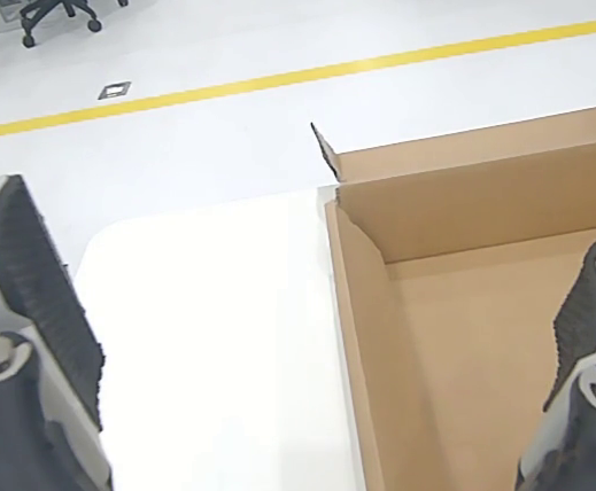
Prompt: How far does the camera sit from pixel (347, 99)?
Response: 1.99 m

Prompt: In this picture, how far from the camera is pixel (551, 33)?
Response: 2.07 m

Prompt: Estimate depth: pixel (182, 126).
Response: 2.06 m

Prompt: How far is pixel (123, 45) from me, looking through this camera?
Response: 2.71 m

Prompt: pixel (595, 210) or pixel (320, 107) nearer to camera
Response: pixel (595, 210)

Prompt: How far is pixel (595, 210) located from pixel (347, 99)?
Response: 1.69 m

